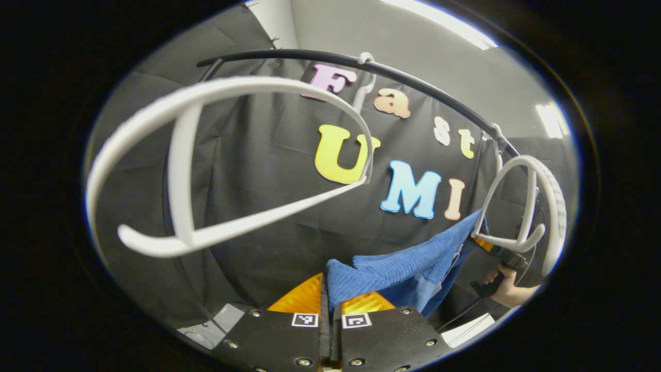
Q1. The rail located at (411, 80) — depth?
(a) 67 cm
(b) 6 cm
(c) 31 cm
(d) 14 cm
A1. d

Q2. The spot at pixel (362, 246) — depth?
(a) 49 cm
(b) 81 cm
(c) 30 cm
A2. b

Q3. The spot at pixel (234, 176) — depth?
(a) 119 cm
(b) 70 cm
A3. b

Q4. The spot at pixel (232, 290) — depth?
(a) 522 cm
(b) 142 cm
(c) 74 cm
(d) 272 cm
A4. c

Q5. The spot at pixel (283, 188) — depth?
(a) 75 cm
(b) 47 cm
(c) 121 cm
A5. a

